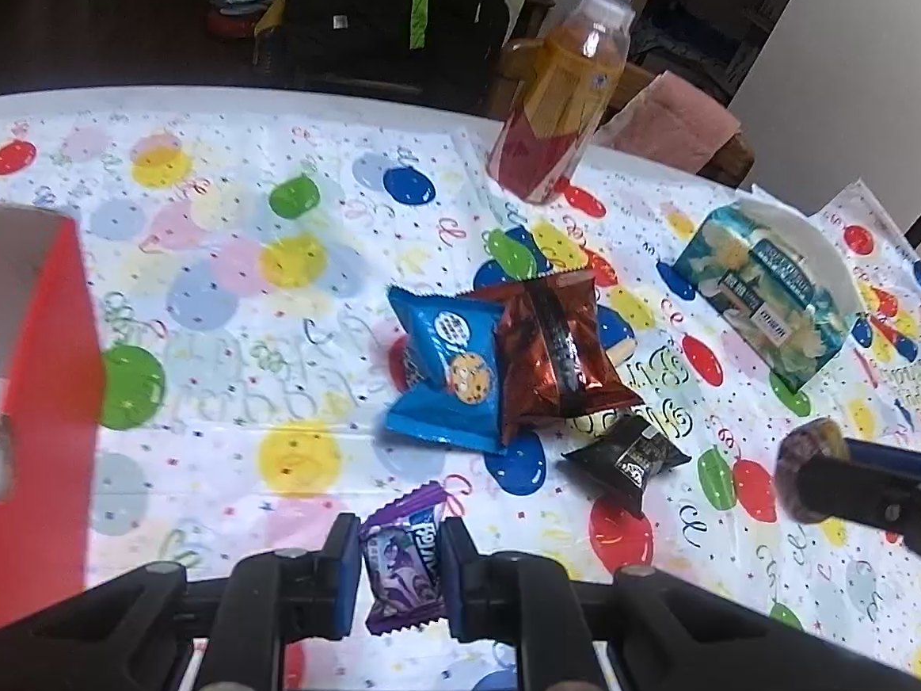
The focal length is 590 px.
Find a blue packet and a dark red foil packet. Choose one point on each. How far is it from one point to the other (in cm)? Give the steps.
Blue packet: at (453, 406), depth ≈ 29.4 cm
Dark red foil packet: at (558, 371), depth ≈ 30.3 cm
Gap across the image ≈ 5.9 cm
Depth gap = 30.3 - 29.4 = 0.9 cm
Straight-line distance = √(gap across the image² + depth gap²) = √(5.9² + 0.9²) = 6.0 cm
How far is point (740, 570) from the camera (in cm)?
30.5
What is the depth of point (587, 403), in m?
0.304
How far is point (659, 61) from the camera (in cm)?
278.2
